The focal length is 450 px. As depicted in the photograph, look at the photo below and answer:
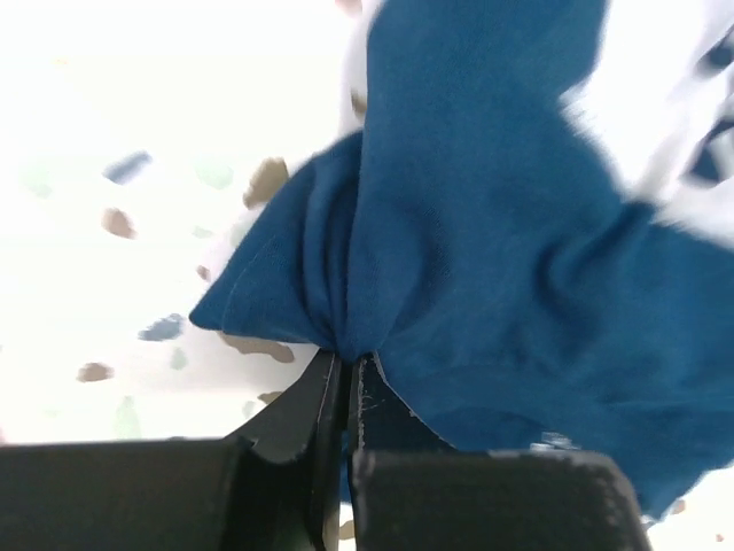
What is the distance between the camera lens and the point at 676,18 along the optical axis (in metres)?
0.179

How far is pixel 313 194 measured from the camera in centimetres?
15.4

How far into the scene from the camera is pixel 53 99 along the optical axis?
0.457 ft

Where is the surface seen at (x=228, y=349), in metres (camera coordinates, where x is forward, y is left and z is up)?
(0.171, 0.056, -0.027)

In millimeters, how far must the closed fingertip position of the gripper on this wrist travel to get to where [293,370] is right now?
41

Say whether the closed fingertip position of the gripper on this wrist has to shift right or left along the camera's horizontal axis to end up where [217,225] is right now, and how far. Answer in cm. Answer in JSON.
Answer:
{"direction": "left", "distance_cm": 4.8}

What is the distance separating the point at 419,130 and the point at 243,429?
0.118 m

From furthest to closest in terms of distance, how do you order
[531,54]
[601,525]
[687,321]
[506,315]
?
[687,321], [506,315], [531,54], [601,525]

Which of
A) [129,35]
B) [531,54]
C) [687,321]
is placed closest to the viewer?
[129,35]

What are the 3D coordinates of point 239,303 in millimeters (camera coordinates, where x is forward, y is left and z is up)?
(152, 46, -8)

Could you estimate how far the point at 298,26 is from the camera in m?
0.151

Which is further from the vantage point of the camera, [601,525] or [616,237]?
[616,237]

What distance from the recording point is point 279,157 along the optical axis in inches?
6.26

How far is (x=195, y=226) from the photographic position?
158 millimetres

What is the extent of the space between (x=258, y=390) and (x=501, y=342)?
0.103 m

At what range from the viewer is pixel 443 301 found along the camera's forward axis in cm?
17.0

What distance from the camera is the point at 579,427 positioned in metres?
0.210

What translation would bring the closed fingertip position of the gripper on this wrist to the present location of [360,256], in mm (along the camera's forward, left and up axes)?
(4, -4, 32)

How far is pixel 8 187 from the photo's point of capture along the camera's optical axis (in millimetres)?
142

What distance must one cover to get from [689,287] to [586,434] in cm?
8.4

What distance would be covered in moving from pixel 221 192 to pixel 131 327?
2.33 inches

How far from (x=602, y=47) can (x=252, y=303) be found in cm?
16.6

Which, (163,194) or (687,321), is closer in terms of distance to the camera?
(163,194)

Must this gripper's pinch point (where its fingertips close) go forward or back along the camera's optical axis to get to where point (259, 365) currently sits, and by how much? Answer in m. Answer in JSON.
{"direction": "forward", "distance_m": 0.027}

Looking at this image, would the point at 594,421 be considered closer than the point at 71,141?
No

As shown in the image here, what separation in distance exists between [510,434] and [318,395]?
0.136 meters

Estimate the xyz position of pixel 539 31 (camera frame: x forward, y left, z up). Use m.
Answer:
(0.163, -0.061, 0.091)
